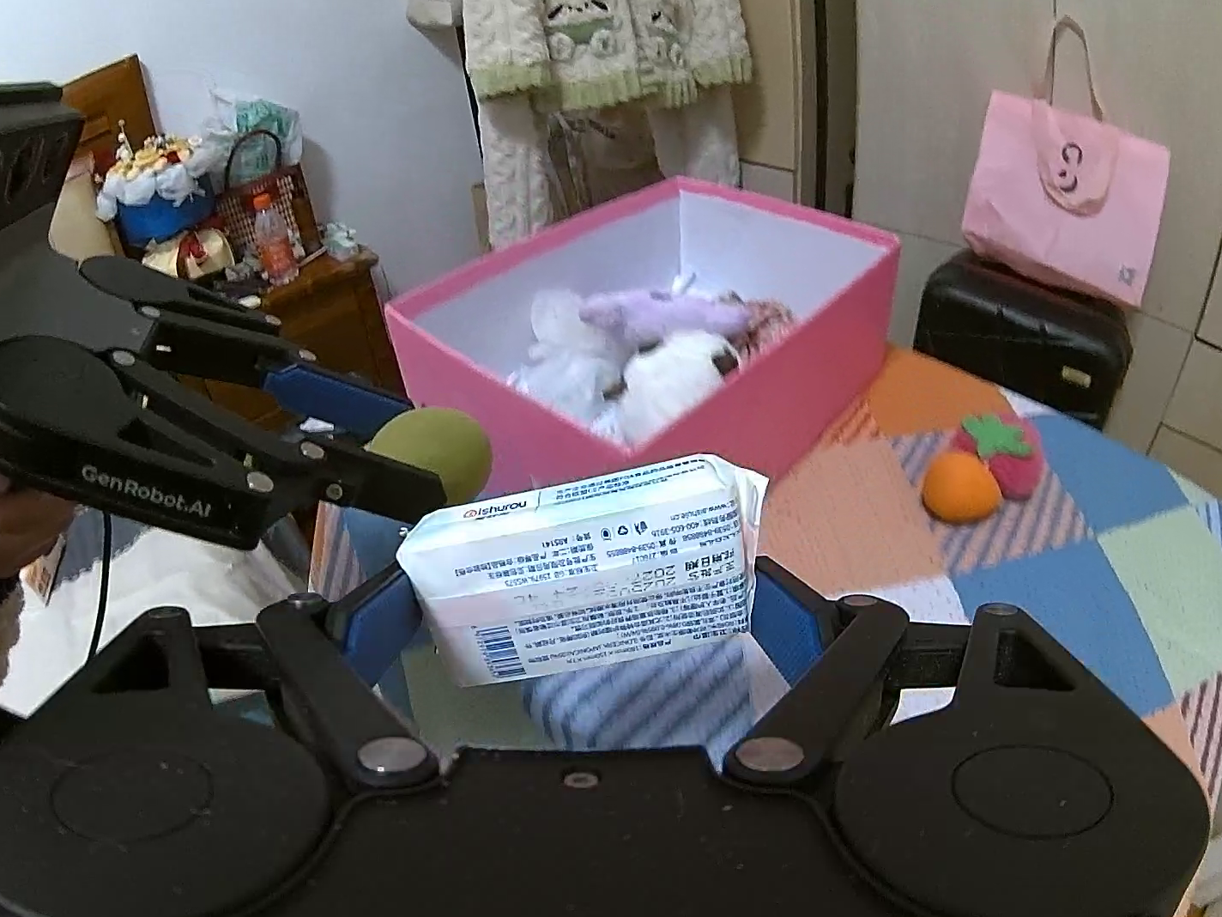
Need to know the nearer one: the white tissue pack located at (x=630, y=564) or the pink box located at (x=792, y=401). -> the white tissue pack
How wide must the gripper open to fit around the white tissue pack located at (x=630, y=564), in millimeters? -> ~42 millimeters
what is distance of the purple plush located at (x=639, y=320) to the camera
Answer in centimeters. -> ~39.1 centimeters
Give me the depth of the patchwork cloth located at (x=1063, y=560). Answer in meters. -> ~0.296 meters
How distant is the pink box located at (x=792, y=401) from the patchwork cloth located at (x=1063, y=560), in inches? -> ~7.9 inches
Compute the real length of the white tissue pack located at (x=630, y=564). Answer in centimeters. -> ~7.4 centimeters
